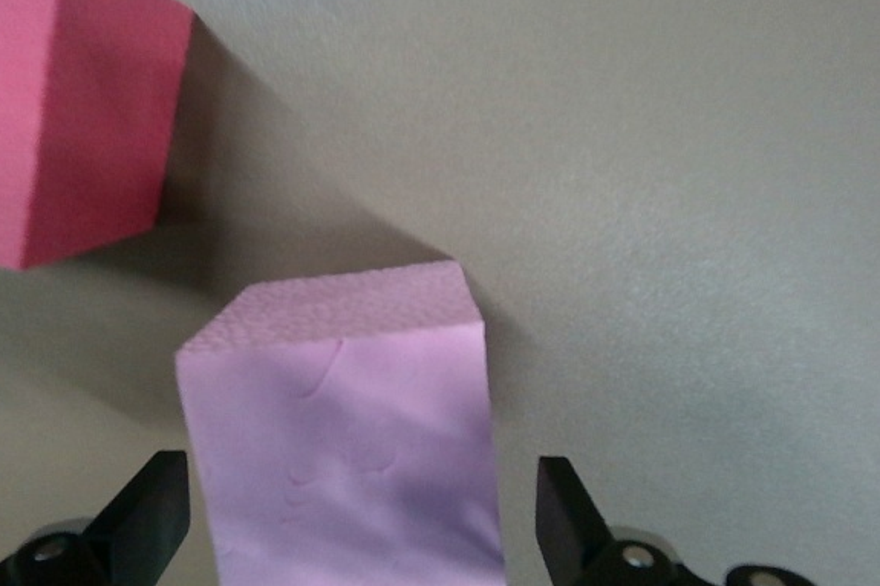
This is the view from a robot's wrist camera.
lateral/vertical alignment correction for the pink block at x=48, y=52
=> Left 49 mm / up 103 mm.
